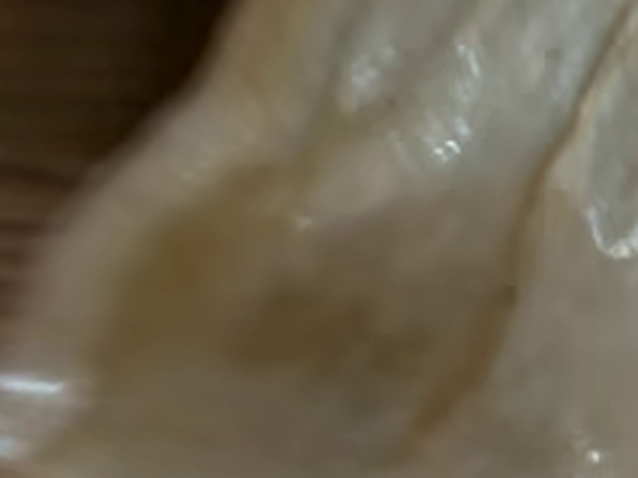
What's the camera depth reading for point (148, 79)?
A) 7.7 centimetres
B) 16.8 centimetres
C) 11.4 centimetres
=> B
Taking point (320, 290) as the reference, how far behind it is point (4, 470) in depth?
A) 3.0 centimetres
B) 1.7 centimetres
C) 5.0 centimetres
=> C
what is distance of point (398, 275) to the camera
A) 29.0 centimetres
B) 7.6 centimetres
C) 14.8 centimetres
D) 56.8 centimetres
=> C
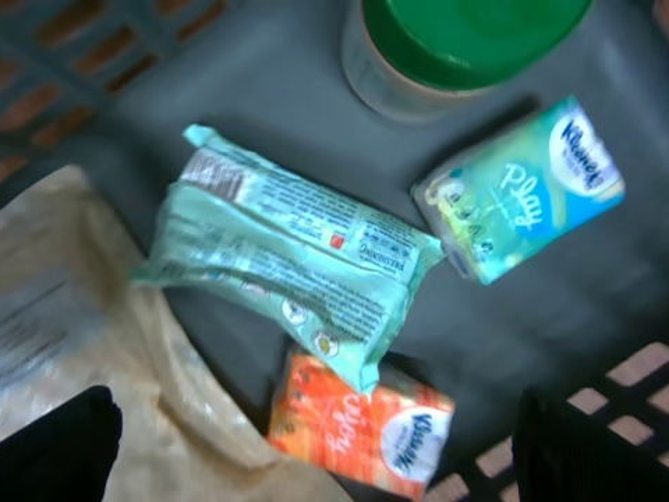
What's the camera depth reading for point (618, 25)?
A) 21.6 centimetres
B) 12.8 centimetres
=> A
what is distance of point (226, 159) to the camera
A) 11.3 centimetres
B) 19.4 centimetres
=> B
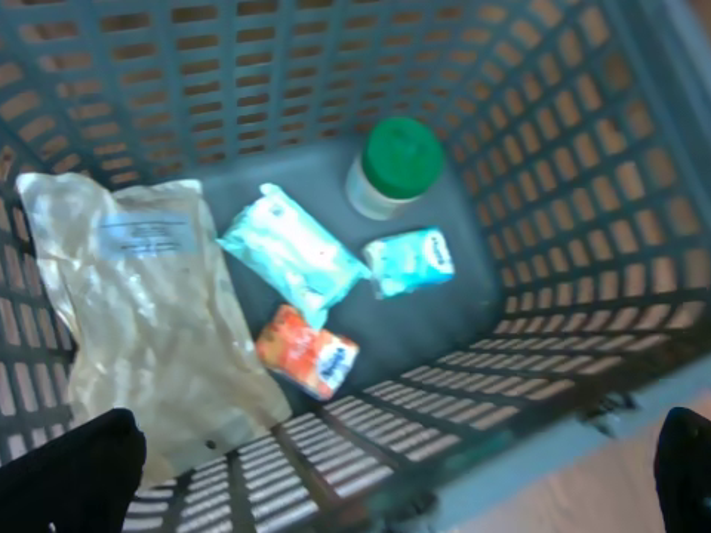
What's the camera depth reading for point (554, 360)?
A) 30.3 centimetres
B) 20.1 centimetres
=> A
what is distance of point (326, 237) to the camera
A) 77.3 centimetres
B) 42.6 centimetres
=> B
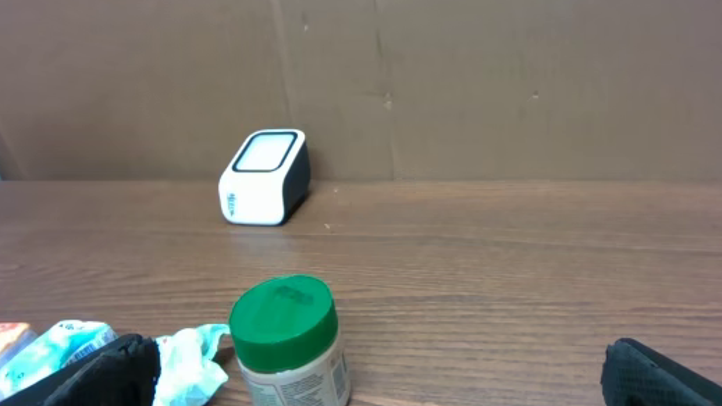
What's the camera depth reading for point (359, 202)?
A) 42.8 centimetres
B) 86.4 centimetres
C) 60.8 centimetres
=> C
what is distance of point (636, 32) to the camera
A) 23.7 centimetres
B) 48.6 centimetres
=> B
